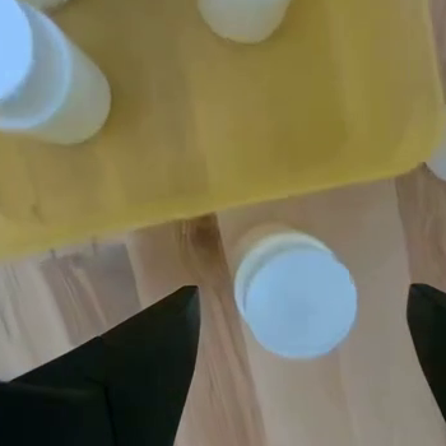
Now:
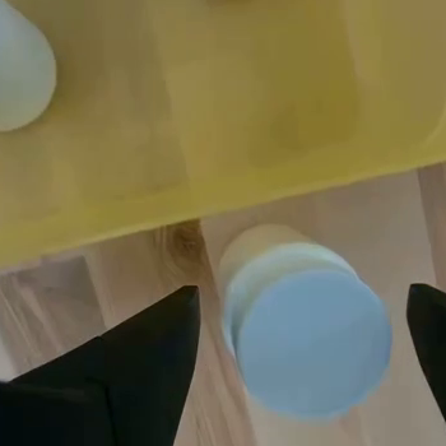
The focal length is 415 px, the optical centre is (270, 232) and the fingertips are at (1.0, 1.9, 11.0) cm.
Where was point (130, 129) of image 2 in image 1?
[165, 143]
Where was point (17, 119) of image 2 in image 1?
[81, 135]
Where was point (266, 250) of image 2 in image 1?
[269, 238]
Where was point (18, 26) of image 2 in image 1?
[87, 67]
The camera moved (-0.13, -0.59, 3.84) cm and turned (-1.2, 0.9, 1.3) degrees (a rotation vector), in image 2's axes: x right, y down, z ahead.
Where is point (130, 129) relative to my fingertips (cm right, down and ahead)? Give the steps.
Same point in image 1: (165, 143)
Lens distortion: small
Corrected for the turn = (165, 143) rotated by (1.2, -0.9, -1.3) degrees = (155, 136)
Parallax in x = 155 - 130 = 25 px
Pixels from centre = 155 - 270 = -115 px
Depth = (focal length · move right - pixels from centre · move ahead) / parallax = (415 · (-0.13) - (-115) · 3.84) / 25 = (-53.95 - (-441.6)) / 25 = 387.65 / 25 = 15.5 cm
Right of the camera = (x - centre x) · depth / focal length = (130 - 270) · 15.5 / 415 = -5.2 cm
Down from the camera = (y - centre y) · depth / focal length = (129 - 232) · 15.5 / 415 = -3.8 cm
Offset = (right, down, depth) - fingertips = (-5.2, -3.8, 15.5) - (1.0, 1.9, 11.0) = (-6.2, -5.7, 4.5) cm
Between the fingers? no
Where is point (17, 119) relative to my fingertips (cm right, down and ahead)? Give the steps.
Same point in image 1: (81, 135)
Lens distortion: small
Corrected for the turn = (81, 135) rotated by (1.2, -0.9, -1.3) degrees = (70, 129)
Parallax in x = 70 - 17 = 53 px
Pixels from centre = 70 - 270 = -200 px
Depth = (focal length · move right - pixels from centre · move ahead) / parallax = (415 · (-0.13) - (-200) · 3.84) / 53 = (-53.95 - (-768)) / 53 = 714.05 / 53 = 13.5 cm
Right of the camera ≈ -8.4 cm
Down from the camera ≈ -3.7 cm
Offset = (right, down, depth) - fingertips = (-8.4, -3.7, 13.5) - (1.0, 1.9, 11.0) = (-9.4, -5.6, 2.5) cm
Between the fingers? no
